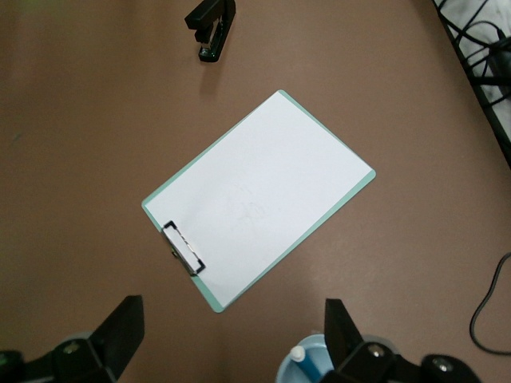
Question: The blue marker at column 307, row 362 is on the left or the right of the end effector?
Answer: right

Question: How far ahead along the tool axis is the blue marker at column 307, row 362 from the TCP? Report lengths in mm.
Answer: 144 mm

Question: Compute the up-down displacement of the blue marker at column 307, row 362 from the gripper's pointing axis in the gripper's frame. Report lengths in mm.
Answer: 137 mm down

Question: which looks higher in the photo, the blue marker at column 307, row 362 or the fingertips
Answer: the fingertips

